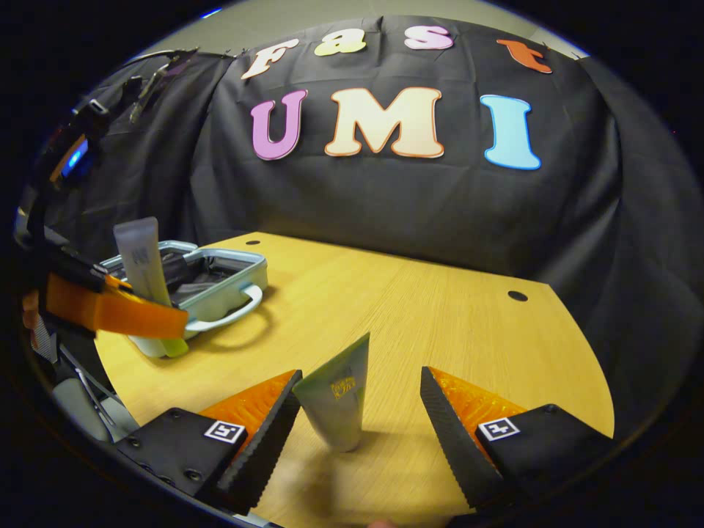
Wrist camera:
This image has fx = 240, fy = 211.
The scene depth at the spot at column 357, row 273 is 0.598 metres.
Of the spot at column 252, row 193 and the spot at column 492, row 274, the one sitting further away is the spot at column 252, row 193.
Between the spot at column 320, row 306 and the spot at column 399, row 233, the one closer to the camera is the spot at column 320, row 306.
Measured from the camera, the spot at column 273, row 152 is 0.734 metres away.
The depth of the spot at column 464, row 148 is 0.542 metres.
Measured point to point, the spot at column 464, row 148 and the spot at column 399, row 233 are 0.364 metres apart.
